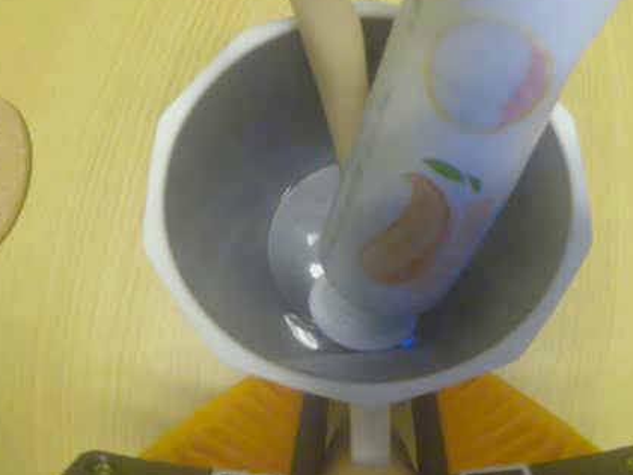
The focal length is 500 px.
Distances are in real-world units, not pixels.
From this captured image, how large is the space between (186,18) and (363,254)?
0.180 meters

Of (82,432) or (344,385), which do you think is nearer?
(344,385)

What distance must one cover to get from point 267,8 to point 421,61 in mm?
175

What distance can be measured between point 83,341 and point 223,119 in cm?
13.5

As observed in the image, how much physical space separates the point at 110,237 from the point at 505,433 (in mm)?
159

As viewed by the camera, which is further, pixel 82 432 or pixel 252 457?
pixel 82 432

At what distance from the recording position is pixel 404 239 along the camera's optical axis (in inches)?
2.99

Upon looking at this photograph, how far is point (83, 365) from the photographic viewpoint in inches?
6.89

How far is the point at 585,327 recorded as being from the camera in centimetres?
16.7

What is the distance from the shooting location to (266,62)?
91mm

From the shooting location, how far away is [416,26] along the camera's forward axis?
0.181 ft

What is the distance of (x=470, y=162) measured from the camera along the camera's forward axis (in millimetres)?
62

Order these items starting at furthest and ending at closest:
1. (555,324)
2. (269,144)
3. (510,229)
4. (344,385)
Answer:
(555,324)
(269,144)
(510,229)
(344,385)

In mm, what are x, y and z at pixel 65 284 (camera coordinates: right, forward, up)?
(-103, 181, -26)

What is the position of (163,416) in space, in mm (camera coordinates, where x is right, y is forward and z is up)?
(-60, 171, -81)

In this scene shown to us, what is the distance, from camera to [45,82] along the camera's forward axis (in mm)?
197

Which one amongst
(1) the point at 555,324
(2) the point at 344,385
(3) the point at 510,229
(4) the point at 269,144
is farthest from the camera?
(1) the point at 555,324

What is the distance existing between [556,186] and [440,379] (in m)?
0.044

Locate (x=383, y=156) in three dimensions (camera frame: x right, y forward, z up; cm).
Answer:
(1.0, 6.9, 1.3)

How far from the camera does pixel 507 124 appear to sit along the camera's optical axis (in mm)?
57

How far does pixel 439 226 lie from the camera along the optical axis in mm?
72

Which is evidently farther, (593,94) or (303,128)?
(593,94)

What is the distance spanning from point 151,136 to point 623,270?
204 millimetres
